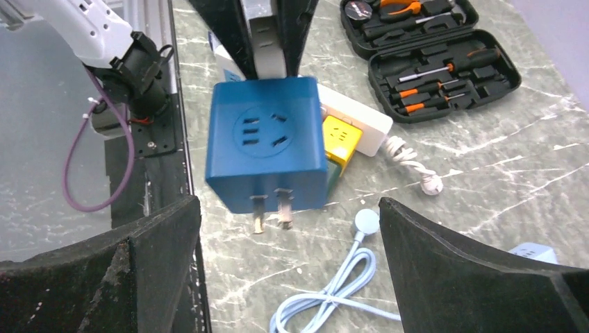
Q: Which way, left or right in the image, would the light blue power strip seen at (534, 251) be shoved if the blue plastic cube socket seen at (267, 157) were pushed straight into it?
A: right
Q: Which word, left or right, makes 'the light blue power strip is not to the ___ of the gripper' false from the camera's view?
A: right
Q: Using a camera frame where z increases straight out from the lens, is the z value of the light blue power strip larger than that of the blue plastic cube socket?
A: yes
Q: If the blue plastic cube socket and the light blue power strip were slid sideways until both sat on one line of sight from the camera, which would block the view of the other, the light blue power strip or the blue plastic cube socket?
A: the blue plastic cube socket
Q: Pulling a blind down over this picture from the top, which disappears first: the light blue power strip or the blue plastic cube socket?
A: the blue plastic cube socket
